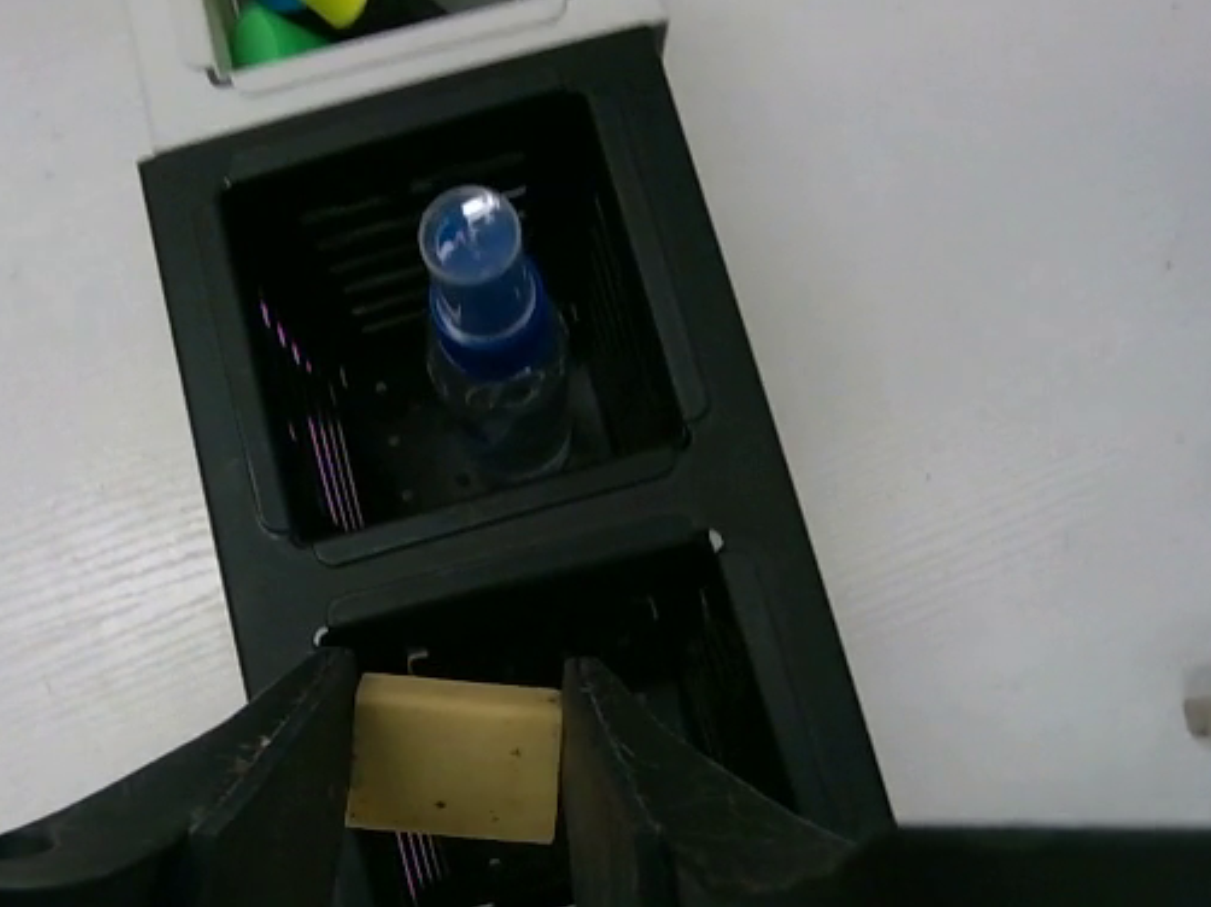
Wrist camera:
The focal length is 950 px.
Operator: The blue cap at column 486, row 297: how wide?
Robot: Close to 1.6 cm.
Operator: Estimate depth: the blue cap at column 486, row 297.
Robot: The blue cap at column 486, row 297 sits about 16.0 cm away.
